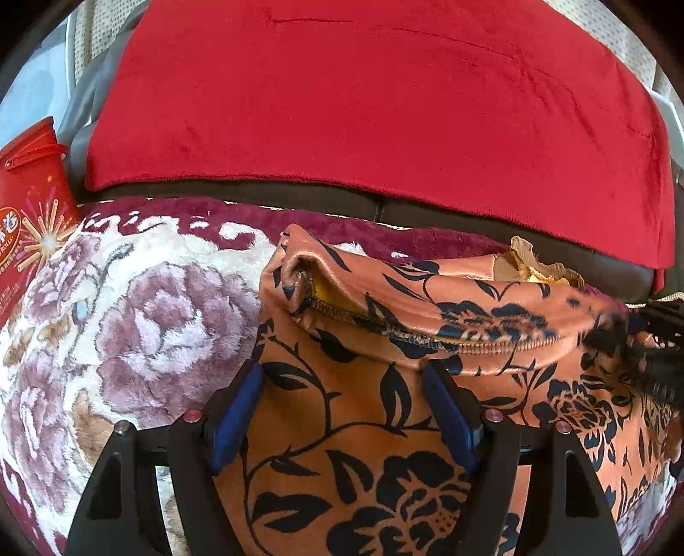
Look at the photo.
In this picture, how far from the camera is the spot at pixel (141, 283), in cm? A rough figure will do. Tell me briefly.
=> The spot at pixel (141, 283) appears at a camera distance of 18 centimeters.
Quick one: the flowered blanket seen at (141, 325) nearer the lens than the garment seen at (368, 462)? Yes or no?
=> No
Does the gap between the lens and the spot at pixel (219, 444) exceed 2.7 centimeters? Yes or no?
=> Yes
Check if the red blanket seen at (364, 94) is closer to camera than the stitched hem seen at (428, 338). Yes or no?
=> No
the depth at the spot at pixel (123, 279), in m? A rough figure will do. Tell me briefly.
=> The camera is separated from the spot at pixel (123, 279) by 0.18 meters.
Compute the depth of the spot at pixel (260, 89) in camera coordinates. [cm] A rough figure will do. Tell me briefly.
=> Measured from the camera, the spot at pixel (260, 89) is 23 centimeters away.
